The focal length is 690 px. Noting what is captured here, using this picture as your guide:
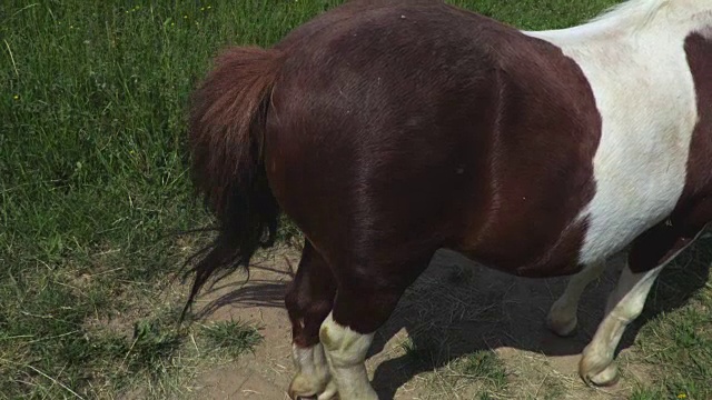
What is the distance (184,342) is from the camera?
2.72 m

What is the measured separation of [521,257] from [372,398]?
0.75 meters

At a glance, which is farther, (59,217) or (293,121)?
(59,217)

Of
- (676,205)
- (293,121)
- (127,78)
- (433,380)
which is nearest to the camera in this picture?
(293,121)

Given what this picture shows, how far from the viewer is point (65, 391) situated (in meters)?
2.40

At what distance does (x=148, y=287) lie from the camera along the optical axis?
291 centimetres

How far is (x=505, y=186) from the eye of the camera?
1918 millimetres

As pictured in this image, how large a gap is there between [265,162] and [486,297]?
157 centimetres

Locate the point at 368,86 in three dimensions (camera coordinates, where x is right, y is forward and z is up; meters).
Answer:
(0.03, 1.74, 0.29)

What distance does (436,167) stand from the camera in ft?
5.92

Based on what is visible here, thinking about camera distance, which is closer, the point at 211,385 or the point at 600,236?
the point at 600,236

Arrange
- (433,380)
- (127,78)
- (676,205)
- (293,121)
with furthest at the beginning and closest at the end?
(127,78)
(433,380)
(676,205)
(293,121)

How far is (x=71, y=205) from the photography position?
3023 mm

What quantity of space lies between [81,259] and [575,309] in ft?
6.91

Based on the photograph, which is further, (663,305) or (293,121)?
(663,305)

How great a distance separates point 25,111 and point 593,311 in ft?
8.98

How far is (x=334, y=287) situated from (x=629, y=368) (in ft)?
4.58

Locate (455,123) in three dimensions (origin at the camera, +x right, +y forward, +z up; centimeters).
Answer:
(26, 179, 20)

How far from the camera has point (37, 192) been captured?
3.05 meters

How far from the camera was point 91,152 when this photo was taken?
3.18m

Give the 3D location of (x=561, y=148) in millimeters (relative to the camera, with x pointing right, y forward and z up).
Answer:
(569, 1920, 143)

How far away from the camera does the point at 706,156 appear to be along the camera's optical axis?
86.0 inches

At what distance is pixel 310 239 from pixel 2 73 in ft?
6.76
